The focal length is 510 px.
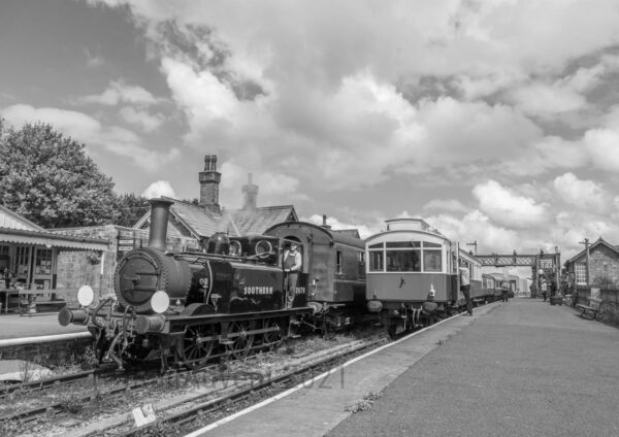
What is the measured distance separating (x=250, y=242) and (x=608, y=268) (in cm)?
4882

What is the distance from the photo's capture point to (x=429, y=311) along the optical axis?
43.7 feet

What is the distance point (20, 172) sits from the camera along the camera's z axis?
28.3 meters

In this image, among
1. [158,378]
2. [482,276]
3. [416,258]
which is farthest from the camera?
[482,276]

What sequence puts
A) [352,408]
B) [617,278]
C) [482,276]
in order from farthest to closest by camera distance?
[617,278] > [482,276] > [352,408]

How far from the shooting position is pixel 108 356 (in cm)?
764

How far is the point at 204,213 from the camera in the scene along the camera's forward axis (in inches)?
1054

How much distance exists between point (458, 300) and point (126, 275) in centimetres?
1158

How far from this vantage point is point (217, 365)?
8.89 metres

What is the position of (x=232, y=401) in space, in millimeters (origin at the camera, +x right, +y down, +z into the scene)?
(-1002, 2388, 6617)

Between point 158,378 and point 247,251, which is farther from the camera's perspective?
point 247,251

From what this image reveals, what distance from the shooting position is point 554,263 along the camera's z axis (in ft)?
211

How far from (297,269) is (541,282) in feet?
181

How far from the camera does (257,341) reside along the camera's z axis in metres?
10.5

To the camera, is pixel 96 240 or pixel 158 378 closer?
pixel 158 378

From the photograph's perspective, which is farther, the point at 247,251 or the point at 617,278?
the point at 617,278

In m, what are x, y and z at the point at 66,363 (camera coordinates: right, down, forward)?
(-4.34, 2.59, 9.06)

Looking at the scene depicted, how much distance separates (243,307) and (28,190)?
23897mm

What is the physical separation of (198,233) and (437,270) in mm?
13142

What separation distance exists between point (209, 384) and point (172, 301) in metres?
1.51

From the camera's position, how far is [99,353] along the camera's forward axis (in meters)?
8.48

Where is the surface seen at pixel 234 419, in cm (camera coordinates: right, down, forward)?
(-85, 230, 578)

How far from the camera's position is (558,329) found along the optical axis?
635 inches
